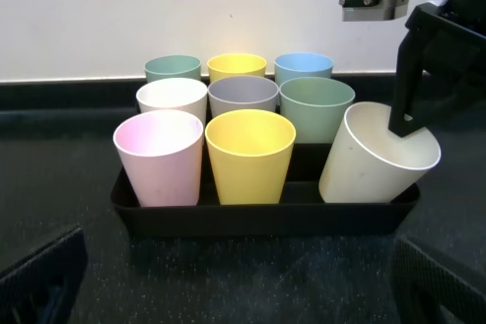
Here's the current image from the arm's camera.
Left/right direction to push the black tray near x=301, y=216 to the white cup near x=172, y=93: left.
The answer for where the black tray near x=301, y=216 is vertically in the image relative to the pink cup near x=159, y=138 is down.
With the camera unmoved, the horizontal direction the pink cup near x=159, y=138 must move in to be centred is right.
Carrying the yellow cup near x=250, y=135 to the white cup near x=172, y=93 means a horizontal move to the left in the frame.
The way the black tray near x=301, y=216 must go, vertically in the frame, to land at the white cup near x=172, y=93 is up.
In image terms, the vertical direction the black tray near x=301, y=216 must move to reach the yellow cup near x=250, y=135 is up.
